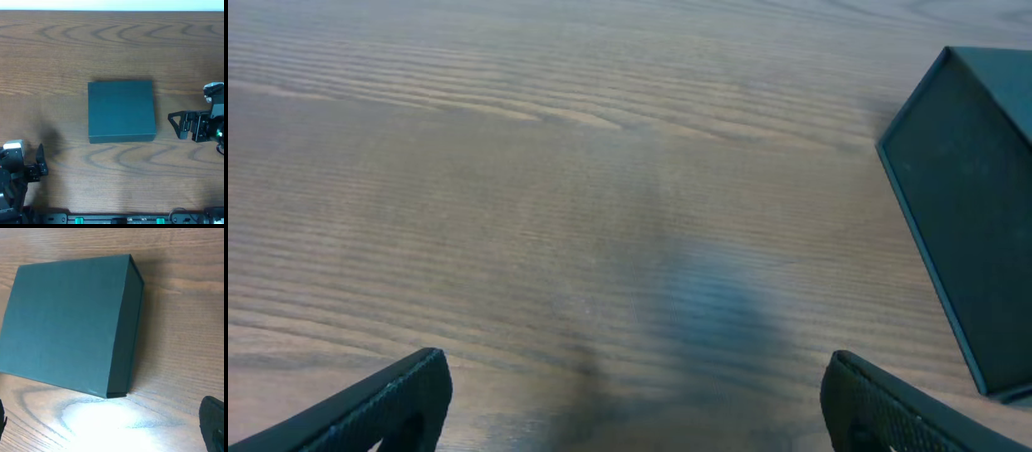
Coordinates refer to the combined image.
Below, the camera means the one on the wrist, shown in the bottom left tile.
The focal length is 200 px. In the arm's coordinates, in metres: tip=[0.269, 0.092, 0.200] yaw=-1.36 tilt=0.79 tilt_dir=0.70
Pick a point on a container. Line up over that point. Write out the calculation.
Container: at (69, 324)
Spot straight below the gripper: (164, 398)
Gap right in the picture ~ -0.102 m
Gap up in the picture ~ 0.096 m
Picture right, in the arm's axes = (cos(yaw), sin(yaw)) = (cos(-1.36), sin(-1.36)) = (0.209, -0.978)
Picture up, in the arm's axes = (-sin(yaw), cos(yaw)) = (0.978, 0.209)
Move = gap right * picture right + gap up * picture up = -0.102 * (0.209, -0.978) + 0.096 * (0.978, 0.209) = (0.073, 0.120) m
Target = tip + move = (0.269, 0.092) + (0.073, 0.120) = (0.342, 0.212) m
Length of the move = sqrt(0.073**2 + 0.120**2) = 0.140 m
Lined up to begin with (within 0.02 m)? 0.140 >= 0.02, so no
